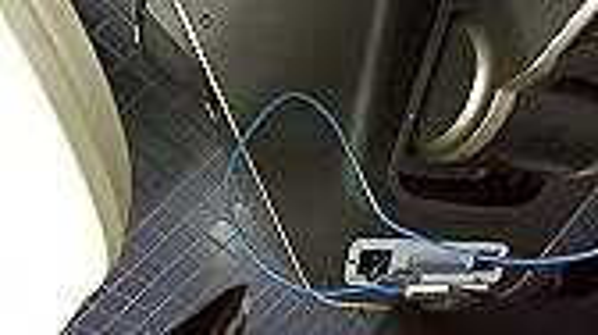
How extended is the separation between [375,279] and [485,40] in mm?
243

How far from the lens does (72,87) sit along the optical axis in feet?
0.467

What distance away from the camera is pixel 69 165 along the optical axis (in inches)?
5.41

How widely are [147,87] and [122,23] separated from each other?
10.1cm

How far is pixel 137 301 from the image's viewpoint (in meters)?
0.667

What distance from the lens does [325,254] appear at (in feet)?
1.077

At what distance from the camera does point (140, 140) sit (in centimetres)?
56.5

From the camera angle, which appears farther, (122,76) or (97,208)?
(122,76)

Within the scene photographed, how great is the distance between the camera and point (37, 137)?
130 mm

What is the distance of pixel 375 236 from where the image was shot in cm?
33.9

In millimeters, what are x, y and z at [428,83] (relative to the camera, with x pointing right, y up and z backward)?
(114, 78, -268)

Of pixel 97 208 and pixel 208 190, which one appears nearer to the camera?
pixel 97 208

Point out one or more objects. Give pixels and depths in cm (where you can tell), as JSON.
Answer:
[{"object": "thin blue cable", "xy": [343, 137]}, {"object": "dark blue small-tiled floor", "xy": [161, 233], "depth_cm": 63.2}]

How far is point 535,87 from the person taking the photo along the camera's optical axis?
0.218 m

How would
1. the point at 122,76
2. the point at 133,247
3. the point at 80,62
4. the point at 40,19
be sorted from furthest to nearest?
1. the point at 133,247
2. the point at 122,76
3. the point at 80,62
4. the point at 40,19

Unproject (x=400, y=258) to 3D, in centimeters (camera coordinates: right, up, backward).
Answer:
(11.8, -9.1, -35.2)

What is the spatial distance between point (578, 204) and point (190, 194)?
61.2 centimetres

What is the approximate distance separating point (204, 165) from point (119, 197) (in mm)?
448
